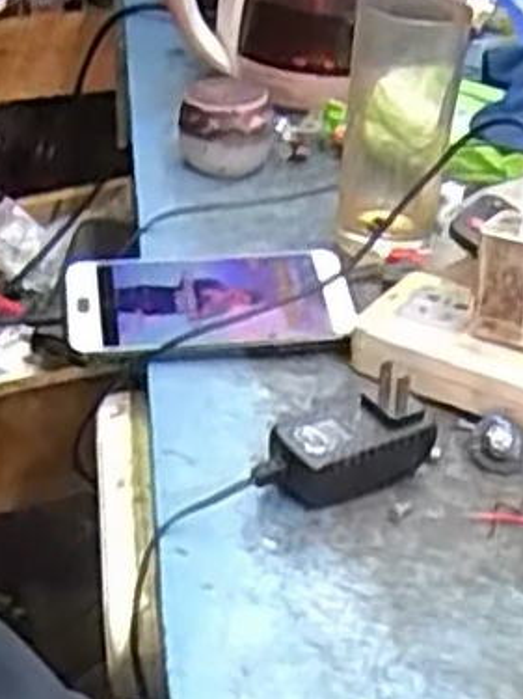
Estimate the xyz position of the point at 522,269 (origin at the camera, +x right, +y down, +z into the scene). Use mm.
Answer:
(124, -38, 578)

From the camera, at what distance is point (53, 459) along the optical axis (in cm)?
83.1

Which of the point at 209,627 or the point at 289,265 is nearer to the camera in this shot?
the point at 209,627

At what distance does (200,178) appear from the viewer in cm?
83.8

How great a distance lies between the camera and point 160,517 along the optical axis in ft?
1.757

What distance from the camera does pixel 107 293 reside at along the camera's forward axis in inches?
25.94

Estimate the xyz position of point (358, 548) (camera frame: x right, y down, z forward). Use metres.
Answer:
(0.042, 0.086, 0.525)

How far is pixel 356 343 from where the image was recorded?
2.076 ft

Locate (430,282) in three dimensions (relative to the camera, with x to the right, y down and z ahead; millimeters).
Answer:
(93, -37, 662)

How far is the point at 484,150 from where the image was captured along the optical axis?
30.86 inches

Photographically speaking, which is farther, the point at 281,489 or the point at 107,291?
the point at 107,291

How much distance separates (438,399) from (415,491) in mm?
67

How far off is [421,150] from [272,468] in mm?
350

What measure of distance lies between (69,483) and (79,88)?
0.727 metres

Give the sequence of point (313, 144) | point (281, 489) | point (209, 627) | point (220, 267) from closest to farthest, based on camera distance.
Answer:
point (209, 627), point (281, 489), point (220, 267), point (313, 144)

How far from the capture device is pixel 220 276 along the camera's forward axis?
679 millimetres

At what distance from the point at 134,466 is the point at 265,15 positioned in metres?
0.476

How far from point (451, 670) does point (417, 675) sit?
14 mm

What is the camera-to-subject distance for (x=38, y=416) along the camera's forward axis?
0.795 m

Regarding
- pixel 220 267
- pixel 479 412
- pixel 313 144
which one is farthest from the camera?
pixel 313 144

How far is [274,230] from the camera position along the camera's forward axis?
2.556 ft

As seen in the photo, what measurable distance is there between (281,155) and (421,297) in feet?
0.854

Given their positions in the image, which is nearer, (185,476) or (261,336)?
(185,476)
